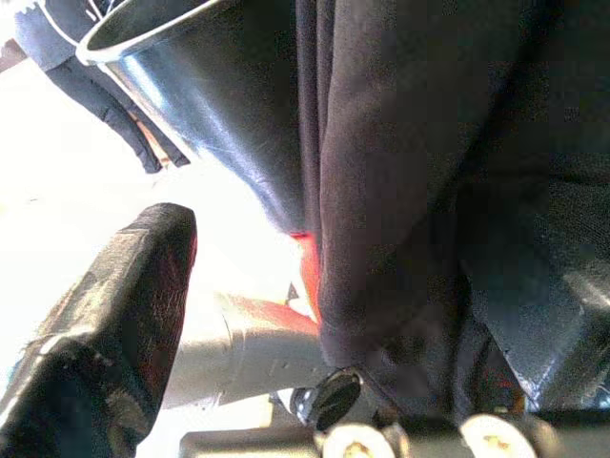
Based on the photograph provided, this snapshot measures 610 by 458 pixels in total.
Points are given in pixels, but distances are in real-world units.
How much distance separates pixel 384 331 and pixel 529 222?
5.0cm

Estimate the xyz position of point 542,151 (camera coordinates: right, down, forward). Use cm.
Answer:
(4.9, -1.5, 7.9)

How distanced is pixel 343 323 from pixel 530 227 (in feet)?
0.175

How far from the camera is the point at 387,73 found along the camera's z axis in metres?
0.063

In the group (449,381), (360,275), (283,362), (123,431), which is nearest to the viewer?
(123,431)

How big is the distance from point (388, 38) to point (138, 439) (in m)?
0.078

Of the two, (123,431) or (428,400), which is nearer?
(123,431)

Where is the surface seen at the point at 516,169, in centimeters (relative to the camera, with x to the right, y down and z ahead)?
(4.5, -1.2, 8.2)

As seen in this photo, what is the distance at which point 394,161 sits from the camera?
0.236ft

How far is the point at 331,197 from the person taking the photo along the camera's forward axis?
7.9 cm

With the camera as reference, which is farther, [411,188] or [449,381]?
[449,381]

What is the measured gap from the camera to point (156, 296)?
6.9cm

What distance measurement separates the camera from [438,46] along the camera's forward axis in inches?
2.38

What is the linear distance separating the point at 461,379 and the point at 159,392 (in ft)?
0.317

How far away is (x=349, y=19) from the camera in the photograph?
6.2cm

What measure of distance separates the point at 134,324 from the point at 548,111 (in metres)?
0.085

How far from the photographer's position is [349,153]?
7.1 cm

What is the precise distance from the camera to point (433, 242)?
0.318 feet

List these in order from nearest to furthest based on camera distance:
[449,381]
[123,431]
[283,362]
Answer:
[123,431] < [449,381] < [283,362]

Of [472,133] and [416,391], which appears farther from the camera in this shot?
[416,391]

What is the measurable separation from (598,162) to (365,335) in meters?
0.068

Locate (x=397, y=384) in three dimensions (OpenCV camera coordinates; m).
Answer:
(0.033, 0.056, 0.136)

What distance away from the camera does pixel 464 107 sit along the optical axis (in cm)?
6.9
